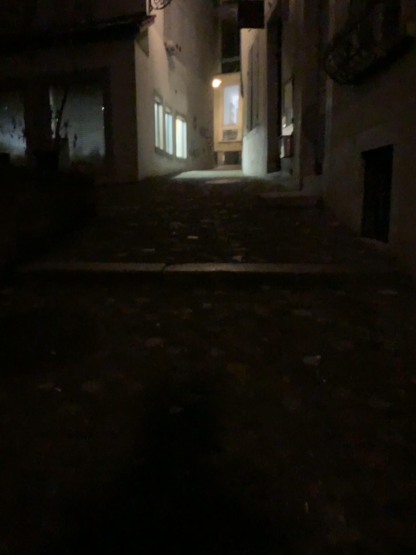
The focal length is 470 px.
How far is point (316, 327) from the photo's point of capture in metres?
2.59

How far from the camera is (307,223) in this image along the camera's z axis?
15.1 feet

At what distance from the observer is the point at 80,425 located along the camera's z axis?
1.84 metres

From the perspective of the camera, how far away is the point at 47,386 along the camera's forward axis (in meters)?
2.08

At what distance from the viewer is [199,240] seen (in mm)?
4012

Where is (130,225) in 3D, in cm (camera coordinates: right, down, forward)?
(-75, -45, 453)

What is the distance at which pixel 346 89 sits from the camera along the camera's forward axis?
4.41 metres

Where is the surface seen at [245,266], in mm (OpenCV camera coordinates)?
(274, -34, 3379)

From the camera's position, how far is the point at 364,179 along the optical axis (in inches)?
163

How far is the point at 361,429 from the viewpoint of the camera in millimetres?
1830

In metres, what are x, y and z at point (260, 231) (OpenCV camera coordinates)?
(0.49, -0.36, 4.29)

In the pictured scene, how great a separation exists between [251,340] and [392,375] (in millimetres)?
706

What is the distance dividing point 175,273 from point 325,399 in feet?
5.09

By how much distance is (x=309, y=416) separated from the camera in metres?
1.91

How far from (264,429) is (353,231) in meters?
2.85

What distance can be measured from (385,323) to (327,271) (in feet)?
2.38

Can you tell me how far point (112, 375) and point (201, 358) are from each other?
441 mm
